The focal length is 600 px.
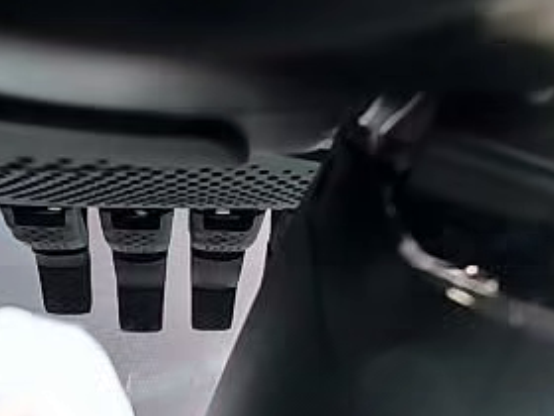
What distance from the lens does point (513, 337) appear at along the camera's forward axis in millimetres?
74

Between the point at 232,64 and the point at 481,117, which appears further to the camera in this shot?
the point at 481,117

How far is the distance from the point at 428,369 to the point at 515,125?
0.04 meters

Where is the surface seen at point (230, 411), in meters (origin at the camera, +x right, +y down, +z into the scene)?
(-0.007, 0.030, 0.087)

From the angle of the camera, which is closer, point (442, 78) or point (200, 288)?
point (442, 78)

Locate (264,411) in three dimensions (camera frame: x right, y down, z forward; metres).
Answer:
(-0.002, 0.028, 0.081)

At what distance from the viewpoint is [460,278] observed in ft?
0.25

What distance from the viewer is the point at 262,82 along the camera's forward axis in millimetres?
64

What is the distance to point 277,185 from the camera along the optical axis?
11.1cm

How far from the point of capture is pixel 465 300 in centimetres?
7.4

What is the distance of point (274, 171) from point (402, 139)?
0.02 m

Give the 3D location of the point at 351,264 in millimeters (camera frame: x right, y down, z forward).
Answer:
(9, 7, 78)

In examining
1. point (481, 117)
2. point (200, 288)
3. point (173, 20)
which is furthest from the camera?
point (200, 288)

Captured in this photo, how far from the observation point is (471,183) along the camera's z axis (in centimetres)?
8.9

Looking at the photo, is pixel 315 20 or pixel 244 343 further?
pixel 244 343

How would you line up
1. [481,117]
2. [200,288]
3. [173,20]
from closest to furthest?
[173,20] → [481,117] → [200,288]

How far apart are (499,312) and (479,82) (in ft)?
0.09

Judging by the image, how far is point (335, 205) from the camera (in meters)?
0.08

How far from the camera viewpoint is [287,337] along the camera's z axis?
8.0 centimetres

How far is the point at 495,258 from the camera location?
87mm

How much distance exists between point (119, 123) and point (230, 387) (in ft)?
0.14

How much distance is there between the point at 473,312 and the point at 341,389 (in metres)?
0.02

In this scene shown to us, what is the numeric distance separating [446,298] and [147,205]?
6.6 cm
